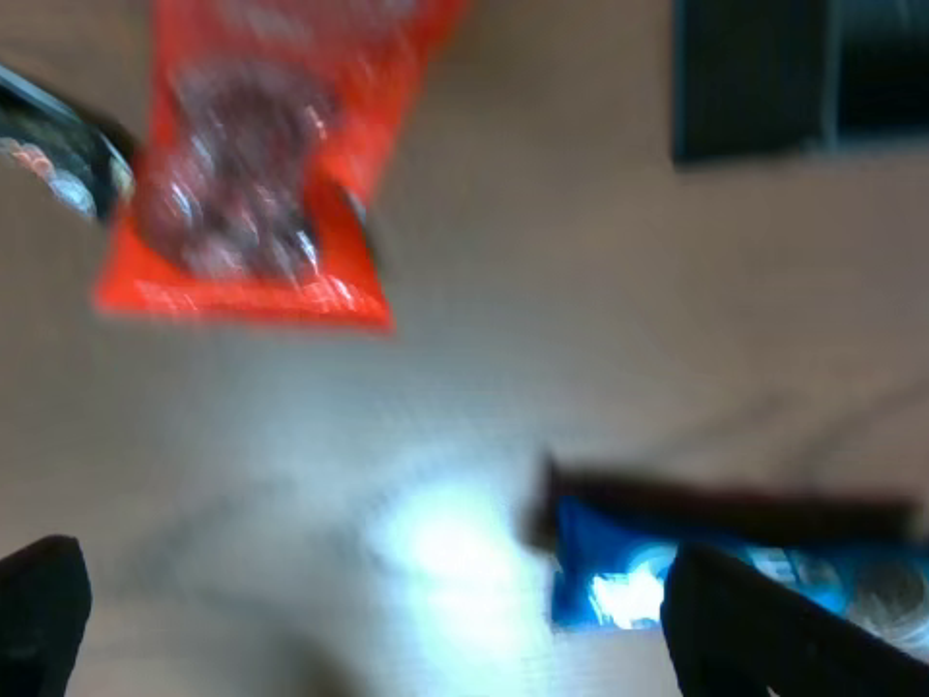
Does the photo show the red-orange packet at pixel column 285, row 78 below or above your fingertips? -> Above.
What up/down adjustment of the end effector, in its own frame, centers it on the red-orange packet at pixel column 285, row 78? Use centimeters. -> 6.0 centimetres up.
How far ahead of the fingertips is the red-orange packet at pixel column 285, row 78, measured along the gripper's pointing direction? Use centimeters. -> 19.0 centimetres.
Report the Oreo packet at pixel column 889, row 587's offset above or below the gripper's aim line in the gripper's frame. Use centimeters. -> 12.2 centimetres down.
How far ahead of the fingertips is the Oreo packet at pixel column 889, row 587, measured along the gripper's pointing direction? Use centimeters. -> 11.1 centimetres.
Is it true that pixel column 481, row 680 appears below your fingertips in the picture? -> Yes.
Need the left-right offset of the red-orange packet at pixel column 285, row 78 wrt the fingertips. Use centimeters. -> 3.2 centimetres to the left.
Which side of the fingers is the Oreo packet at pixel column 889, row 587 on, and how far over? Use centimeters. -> 20.7 centimetres to the right.
